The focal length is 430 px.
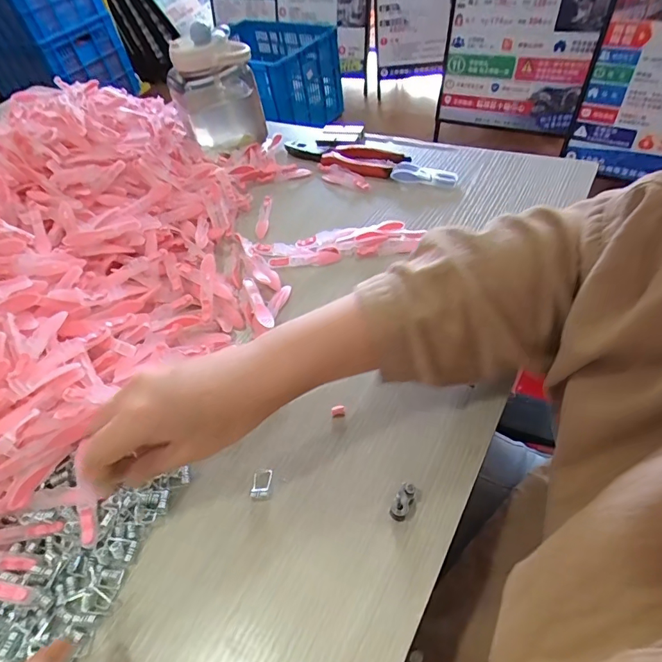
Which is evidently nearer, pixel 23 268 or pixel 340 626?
pixel 340 626

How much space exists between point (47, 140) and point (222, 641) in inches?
23.49

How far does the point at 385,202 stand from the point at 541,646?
17.86 inches

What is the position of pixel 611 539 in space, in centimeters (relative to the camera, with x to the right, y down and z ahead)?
(12.6, 9.4, 19.4)

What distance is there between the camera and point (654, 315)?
0.729ft

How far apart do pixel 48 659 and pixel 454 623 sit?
27.0 cm

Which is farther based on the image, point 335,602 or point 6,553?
point 6,553

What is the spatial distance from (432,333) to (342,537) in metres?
0.15

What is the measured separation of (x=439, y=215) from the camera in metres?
0.48

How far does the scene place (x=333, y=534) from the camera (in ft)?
0.97

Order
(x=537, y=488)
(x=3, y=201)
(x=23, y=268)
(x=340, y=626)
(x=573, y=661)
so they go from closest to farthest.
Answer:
1. (x=573, y=661)
2. (x=340, y=626)
3. (x=537, y=488)
4. (x=23, y=268)
5. (x=3, y=201)

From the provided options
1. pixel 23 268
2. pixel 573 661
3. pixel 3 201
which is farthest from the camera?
pixel 3 201

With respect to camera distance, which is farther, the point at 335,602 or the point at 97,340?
the point at 97,340

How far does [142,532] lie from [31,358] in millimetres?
177

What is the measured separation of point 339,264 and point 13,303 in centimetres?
31.5

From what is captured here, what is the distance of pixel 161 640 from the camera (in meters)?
0.27

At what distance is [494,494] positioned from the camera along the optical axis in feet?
1.28

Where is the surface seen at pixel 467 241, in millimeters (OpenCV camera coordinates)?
(89, -59, 283)

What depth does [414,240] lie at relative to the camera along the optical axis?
1.545 ft

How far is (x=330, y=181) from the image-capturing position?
58.6 cm

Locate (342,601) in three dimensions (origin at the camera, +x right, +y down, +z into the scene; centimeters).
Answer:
(0.7, 16.9, 27.1)

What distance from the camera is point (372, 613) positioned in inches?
10.40

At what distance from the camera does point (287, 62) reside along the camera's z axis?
7.631ft
